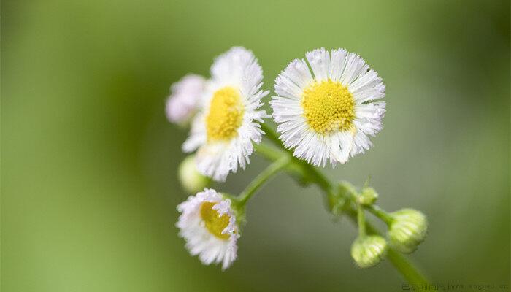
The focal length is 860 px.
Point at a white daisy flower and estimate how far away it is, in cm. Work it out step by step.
Location: (228, 115)
Opposite edges: (213, 178), (244, 48)
Span in pixels = √((244 - 213)² + (178 - 48)²) = 134 px
Actual span ≈ 2.0 cm
Depth = focal length · actual span / span in pixels = 860 · 2.0 / 134 = 12.8 cm
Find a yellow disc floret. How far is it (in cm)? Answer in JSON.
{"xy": [328, 106], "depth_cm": 12.1}
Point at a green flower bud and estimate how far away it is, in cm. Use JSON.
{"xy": [407, 230], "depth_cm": 12.5}
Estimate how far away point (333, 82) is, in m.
0.12
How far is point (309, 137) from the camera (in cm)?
11.9
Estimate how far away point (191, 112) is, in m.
0.15
